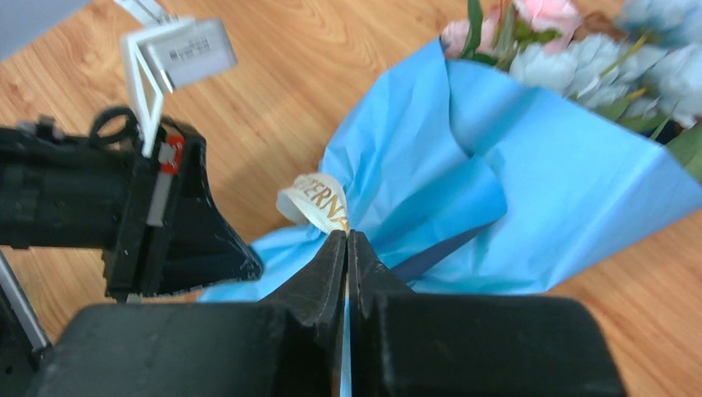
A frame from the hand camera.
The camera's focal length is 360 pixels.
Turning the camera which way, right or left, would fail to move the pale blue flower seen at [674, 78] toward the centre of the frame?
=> left
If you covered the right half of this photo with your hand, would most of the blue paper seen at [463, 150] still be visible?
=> no
